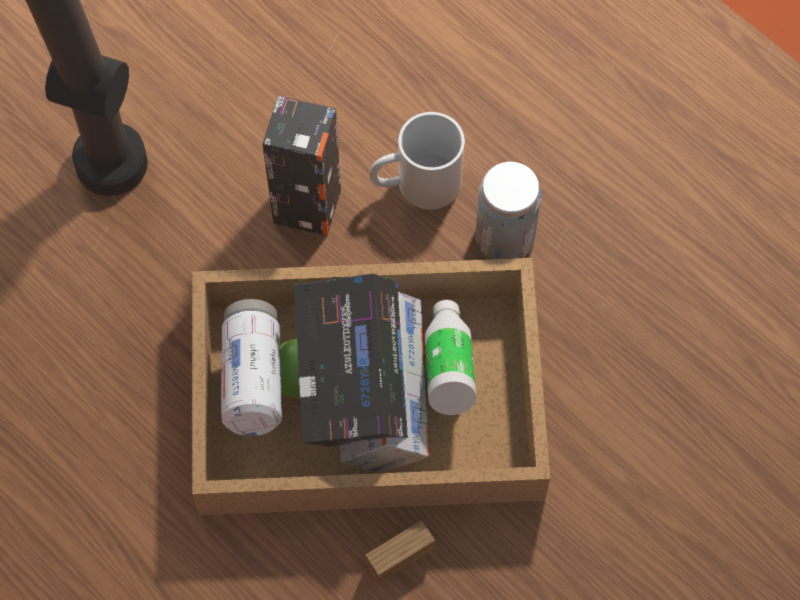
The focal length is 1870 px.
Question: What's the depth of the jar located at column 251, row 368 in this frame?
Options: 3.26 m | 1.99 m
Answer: 1.99 m

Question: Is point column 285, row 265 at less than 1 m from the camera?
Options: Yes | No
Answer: No

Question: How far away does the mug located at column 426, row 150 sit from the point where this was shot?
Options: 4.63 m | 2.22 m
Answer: 2.22 m

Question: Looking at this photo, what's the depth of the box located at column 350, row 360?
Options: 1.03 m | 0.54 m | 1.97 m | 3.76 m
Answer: 1.97 m

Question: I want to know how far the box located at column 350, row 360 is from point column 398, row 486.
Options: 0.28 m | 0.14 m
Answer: 0.14 m

